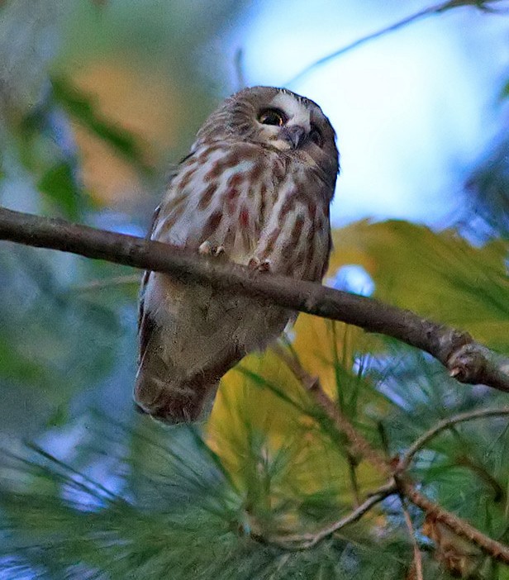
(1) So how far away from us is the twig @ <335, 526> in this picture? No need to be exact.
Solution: About 28 in
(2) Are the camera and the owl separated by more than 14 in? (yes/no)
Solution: Yes
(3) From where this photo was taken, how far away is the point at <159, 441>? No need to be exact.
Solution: About 32 in
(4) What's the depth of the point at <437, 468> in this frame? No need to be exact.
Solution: About 30 in
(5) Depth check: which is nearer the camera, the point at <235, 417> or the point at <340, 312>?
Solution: The point at <340, 312>
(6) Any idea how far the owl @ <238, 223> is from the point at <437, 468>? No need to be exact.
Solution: About 8 in
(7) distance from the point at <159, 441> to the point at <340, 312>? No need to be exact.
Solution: About 6 in
